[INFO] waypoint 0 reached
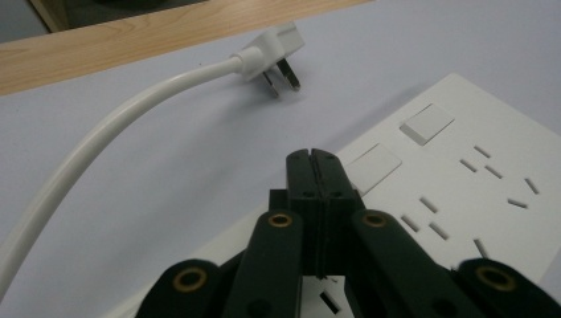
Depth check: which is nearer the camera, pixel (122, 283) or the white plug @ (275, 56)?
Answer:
I'd say pixel (122, 283).
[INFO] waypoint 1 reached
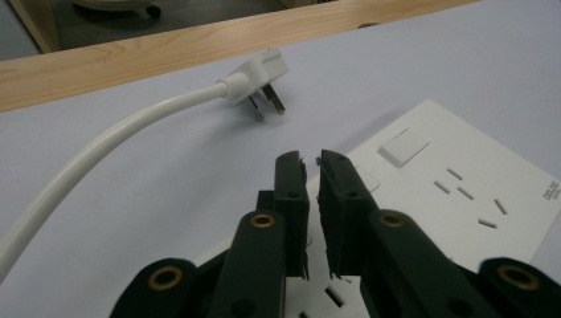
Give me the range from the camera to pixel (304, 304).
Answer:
Depth: 0.099 metres.
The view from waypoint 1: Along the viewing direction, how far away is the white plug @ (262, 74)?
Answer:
The white plug @ (262, 74) sits about 0.163 metres away.
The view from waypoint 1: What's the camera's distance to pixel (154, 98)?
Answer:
Around 0.193 metres.
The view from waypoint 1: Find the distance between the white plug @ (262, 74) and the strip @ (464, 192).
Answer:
Estimated: 0.119 metres.
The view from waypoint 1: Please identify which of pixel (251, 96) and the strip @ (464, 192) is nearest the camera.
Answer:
The strip @ (464, 192) is closer to the camera.
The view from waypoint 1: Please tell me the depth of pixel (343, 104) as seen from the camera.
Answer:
0.204 metres or so.
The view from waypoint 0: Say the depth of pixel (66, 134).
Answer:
Its depth is about 0.158 metres.
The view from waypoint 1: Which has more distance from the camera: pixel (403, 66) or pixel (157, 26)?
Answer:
Farther: pixel (157, 26)
